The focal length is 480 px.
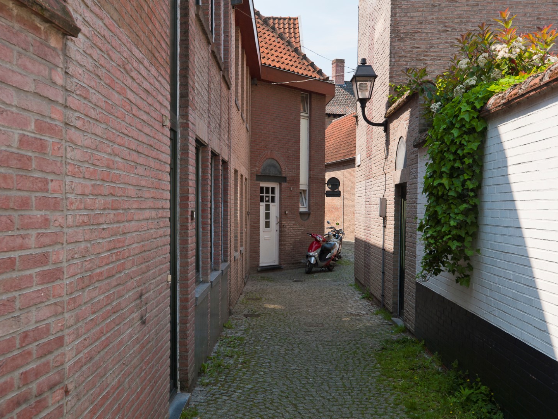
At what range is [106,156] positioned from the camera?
2480 millimetres

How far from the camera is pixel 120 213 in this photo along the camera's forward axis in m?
2.72

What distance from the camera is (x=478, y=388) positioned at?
4.66 meters

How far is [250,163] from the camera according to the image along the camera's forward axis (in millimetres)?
14405

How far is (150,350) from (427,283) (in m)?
4.23

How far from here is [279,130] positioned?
15196mm

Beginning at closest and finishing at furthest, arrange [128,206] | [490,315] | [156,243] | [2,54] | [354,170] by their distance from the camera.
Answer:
[2,54] < [128,206] < [156,243] < [490,315] < [354,170]

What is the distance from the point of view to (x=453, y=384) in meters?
5.03

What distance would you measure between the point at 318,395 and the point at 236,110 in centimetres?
653

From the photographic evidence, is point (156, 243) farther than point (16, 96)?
Yes

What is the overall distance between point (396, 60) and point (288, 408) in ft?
22.5

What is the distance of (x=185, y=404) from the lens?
462 cm

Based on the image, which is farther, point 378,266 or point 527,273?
point 378,266

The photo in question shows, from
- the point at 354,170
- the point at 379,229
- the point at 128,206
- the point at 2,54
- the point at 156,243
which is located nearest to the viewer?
the point at 2,54

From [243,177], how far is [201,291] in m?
7.05

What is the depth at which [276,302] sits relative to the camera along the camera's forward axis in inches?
407

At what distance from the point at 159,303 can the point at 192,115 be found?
6.82 feet

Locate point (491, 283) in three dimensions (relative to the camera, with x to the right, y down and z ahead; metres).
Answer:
(1.95, 0.68, 4.47)

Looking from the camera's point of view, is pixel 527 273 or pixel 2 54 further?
pixel 527 273

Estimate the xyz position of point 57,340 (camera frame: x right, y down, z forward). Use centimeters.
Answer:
(-87, 51, 190)

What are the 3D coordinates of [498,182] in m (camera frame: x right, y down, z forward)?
(1.98, -0.25, 4.41)

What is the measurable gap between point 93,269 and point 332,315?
7.29 m

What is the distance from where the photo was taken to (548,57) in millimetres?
4797
